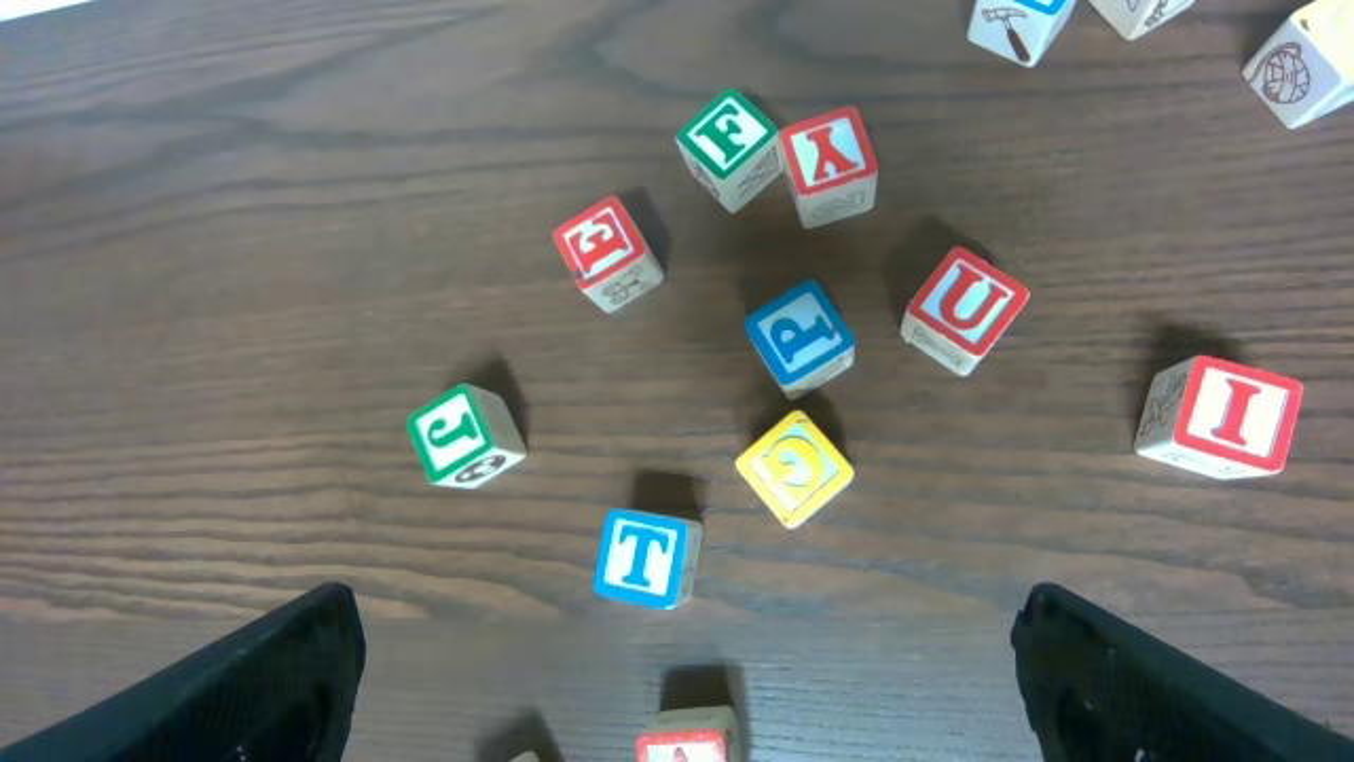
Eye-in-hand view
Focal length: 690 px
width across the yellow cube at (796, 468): 2.9cm
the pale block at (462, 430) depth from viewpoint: 26.3cm
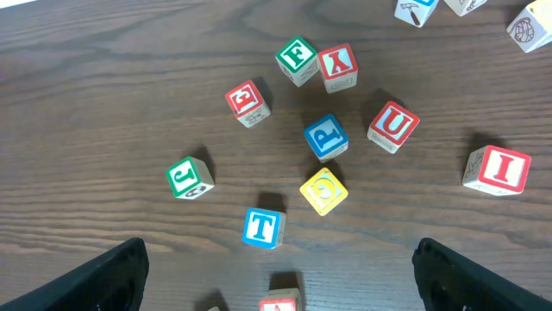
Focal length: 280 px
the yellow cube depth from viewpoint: 23.3cm
